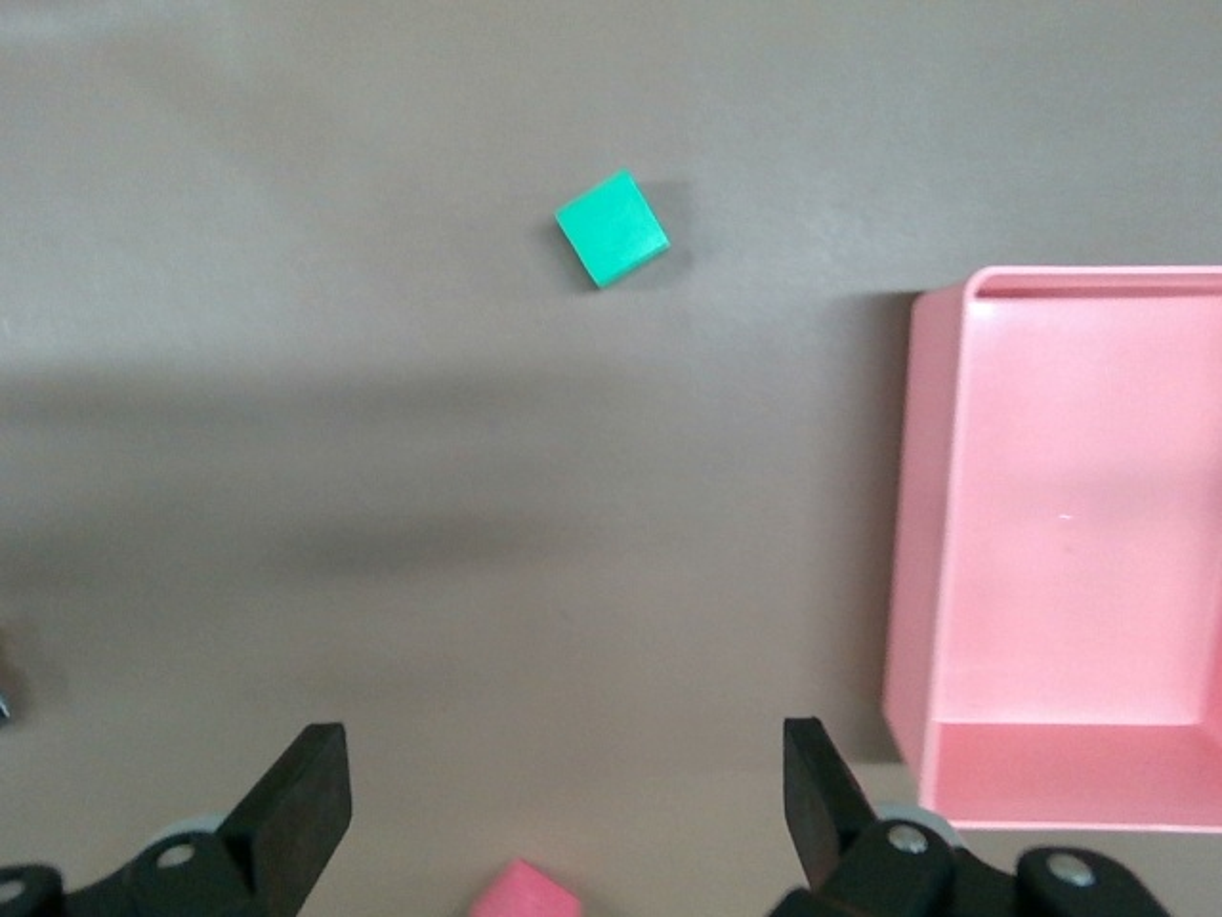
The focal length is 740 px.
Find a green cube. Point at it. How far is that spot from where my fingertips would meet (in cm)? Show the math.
Where the fingertips would meet: at (566, 730), depth ≈ 16.4 cm
Green cube: at (613, 226), depth ≈ 42.0 cm
Forward = object depth - fingertip depth = 42.0 - 16.4 = 25.6 cm
Right of the fingertips ≈ 1.0 cm
Down from the fingertips ≈ -19.4 cm
Distance = √(forward² + right² + down²) = √(25.6² + 1.0² + (-19.4)²) = 32.1 cm
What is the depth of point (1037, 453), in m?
0.48
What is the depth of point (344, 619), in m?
0.53
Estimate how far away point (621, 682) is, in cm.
53.0
